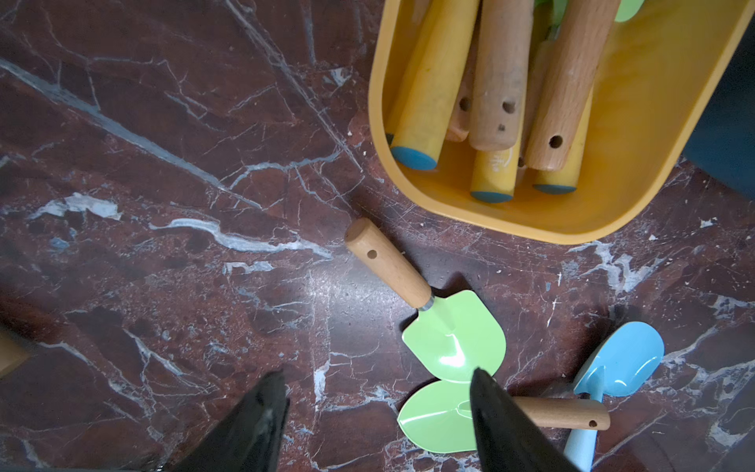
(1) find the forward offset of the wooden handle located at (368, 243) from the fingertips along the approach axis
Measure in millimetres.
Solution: Roughly 83 millimetres.
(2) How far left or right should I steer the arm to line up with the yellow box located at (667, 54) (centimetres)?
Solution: From here, 16.3 centimetres to the right.
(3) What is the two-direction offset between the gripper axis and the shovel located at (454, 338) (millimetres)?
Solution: Move 68 millimetres to the right and 90 millimetres down.
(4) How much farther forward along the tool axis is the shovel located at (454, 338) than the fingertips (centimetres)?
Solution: Around 10.4 centimetres to go.
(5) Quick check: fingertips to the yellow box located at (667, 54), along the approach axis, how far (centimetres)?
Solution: 11.3 centimetres in the pointing direction.
